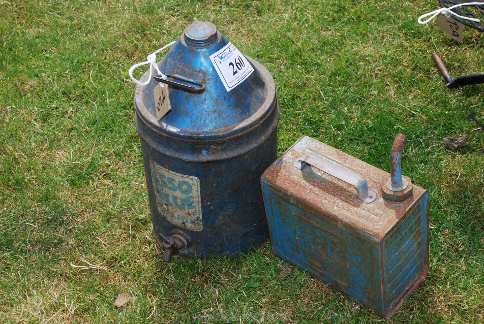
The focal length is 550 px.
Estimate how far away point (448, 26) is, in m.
2.943
